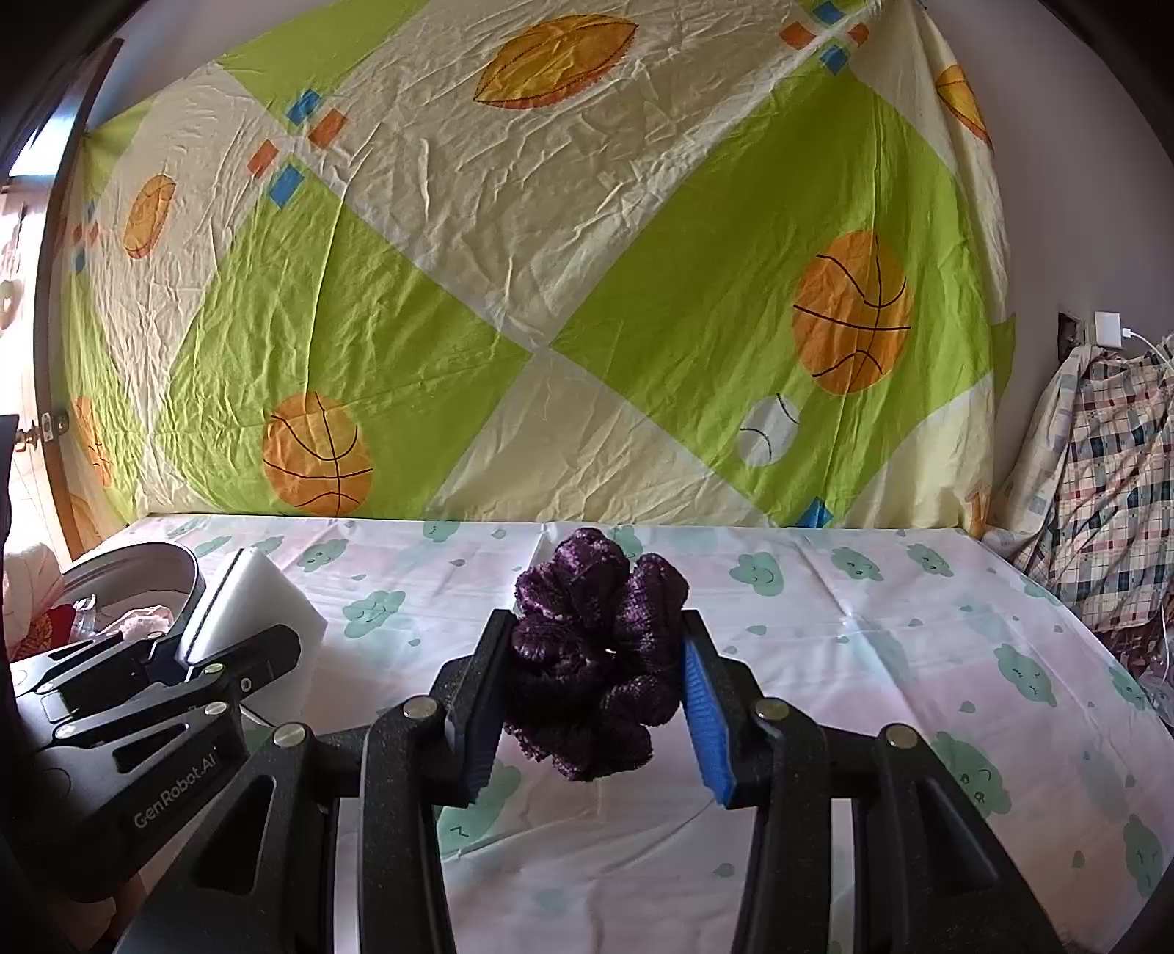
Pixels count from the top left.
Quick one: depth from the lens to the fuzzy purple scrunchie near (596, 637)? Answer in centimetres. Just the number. 10.8
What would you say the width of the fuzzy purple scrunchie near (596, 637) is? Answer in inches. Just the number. 1.6
